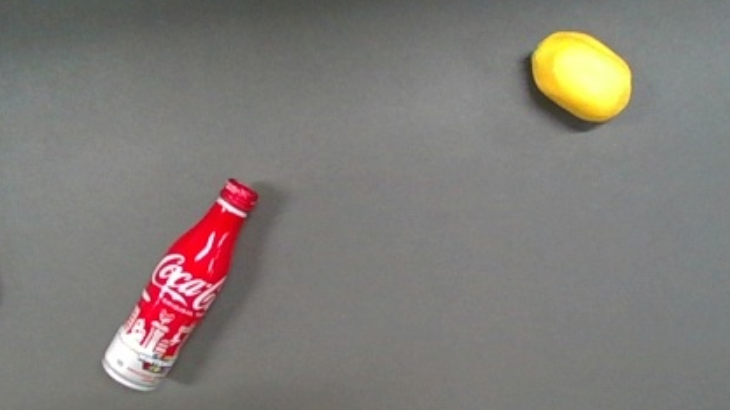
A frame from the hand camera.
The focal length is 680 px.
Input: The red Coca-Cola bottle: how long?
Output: Maybe 0.187 meters.
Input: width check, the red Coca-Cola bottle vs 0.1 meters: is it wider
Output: No.
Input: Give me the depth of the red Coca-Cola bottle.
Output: Around 0.535 meters.
